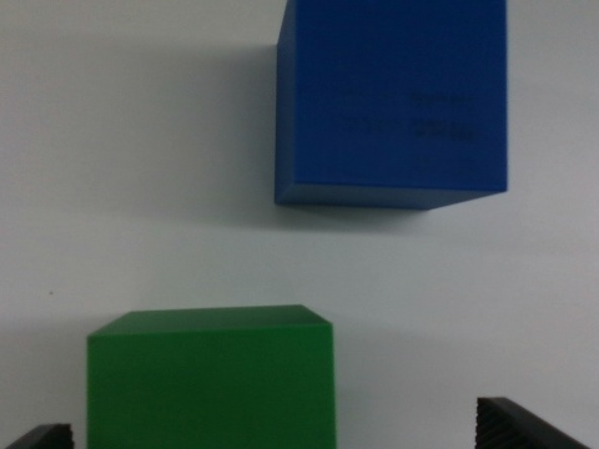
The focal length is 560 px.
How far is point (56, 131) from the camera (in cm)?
16.0
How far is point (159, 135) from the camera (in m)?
0.16
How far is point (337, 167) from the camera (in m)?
0.12
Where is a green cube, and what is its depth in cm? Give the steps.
Location: (211, 376)
Edge pixels: (87, 377), (333, 377)
Size in the image = 333 - 87 = 246 px
Actual size ≈ 4.9 cm
Distance from the camera = focal length × actual size / size in the image = 560 × 4.9 / 246 = 11.2 cm
